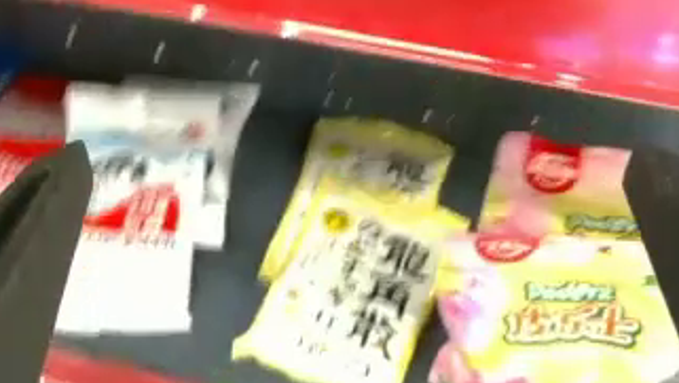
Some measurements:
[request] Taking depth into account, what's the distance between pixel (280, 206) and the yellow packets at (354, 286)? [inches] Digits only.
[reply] 4.6
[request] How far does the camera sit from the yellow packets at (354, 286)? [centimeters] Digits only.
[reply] 58.2
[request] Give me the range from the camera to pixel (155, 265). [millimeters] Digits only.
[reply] 579
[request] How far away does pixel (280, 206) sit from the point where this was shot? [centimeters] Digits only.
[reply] 65.0
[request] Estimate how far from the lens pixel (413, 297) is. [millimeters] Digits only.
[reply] 584
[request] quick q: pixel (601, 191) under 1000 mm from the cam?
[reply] yes
